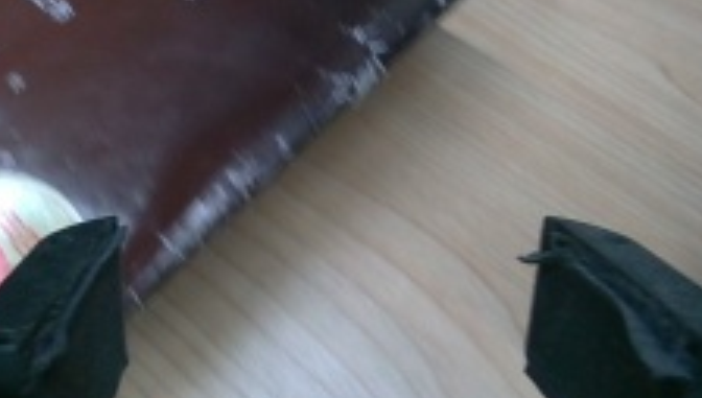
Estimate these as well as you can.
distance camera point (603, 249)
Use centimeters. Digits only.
9
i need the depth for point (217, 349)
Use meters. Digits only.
0.17
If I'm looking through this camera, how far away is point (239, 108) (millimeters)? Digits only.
158
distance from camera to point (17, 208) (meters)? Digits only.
0.14
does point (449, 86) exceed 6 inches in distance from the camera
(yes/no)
Yes
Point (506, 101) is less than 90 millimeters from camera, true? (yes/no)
No
